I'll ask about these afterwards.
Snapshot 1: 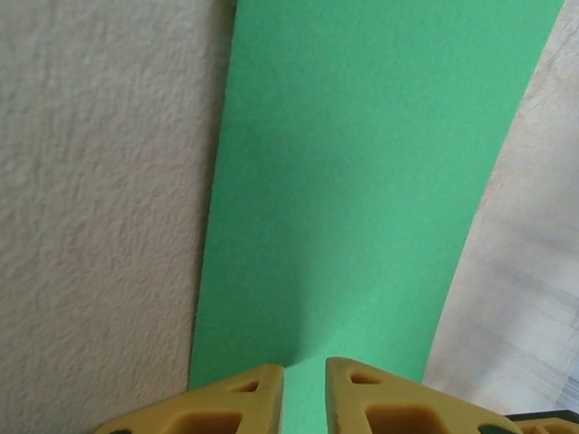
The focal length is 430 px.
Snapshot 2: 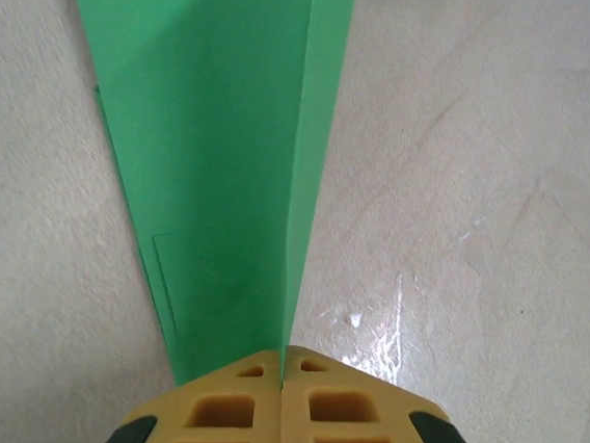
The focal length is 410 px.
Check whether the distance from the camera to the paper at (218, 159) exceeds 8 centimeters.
Yes.
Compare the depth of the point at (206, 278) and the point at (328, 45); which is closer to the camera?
point at (206, 278)
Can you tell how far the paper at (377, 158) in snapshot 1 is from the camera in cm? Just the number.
8.7
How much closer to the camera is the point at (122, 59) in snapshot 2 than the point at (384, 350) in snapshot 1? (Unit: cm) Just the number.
2.0
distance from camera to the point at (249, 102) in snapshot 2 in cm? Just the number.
11.4
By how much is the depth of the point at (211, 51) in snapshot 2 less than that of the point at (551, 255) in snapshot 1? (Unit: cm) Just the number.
11.5
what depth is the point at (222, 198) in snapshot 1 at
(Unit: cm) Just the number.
6.5
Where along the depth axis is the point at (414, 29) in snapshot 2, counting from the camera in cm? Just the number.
15.1
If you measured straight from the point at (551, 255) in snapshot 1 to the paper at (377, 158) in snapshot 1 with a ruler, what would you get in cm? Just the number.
19.1
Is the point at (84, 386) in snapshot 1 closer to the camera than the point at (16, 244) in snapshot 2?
Yes.
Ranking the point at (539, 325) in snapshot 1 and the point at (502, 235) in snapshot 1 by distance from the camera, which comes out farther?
point at (539, 325) in snapshot 1
